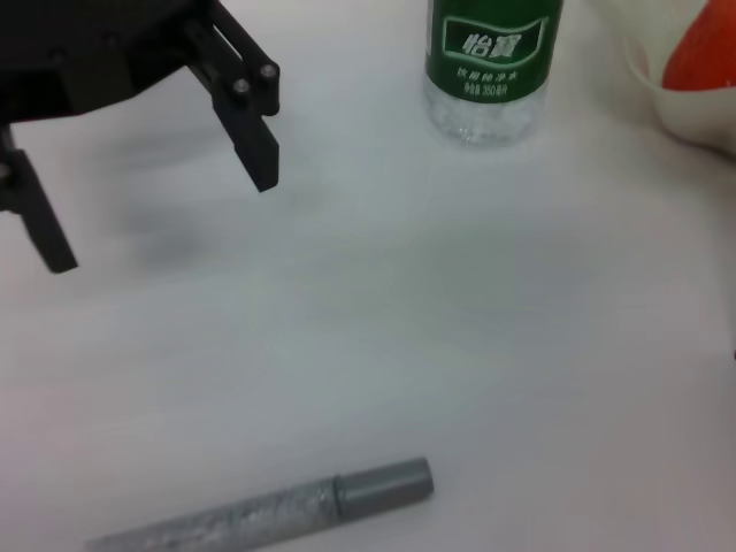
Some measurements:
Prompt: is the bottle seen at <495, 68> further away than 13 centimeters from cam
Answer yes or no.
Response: yes

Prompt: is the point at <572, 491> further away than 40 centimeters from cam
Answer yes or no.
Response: no

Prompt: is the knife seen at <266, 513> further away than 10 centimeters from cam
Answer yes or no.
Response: yes

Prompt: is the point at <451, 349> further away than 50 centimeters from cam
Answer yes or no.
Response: no

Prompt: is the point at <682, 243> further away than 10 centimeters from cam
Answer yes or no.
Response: yes

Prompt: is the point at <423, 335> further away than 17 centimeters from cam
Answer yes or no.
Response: yes

